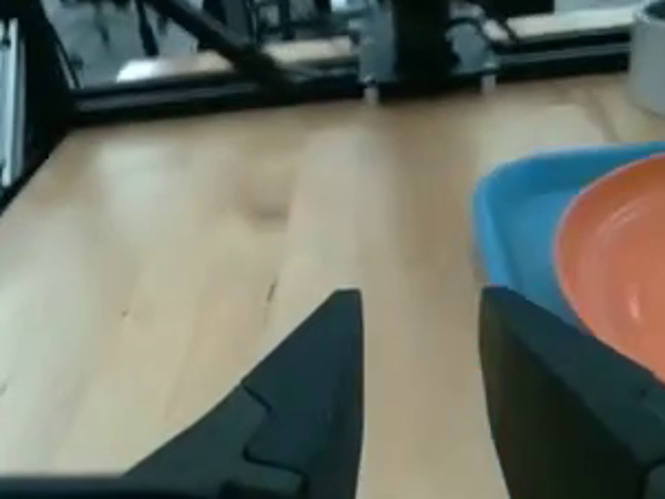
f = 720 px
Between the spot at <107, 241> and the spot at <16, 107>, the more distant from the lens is the spot at <16, 107>.
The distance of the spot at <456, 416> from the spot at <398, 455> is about 1.3 inches.
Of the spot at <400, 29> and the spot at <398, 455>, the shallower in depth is the spot at <398, 455>.
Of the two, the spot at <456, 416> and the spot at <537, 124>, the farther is the spot at <537, 124>.
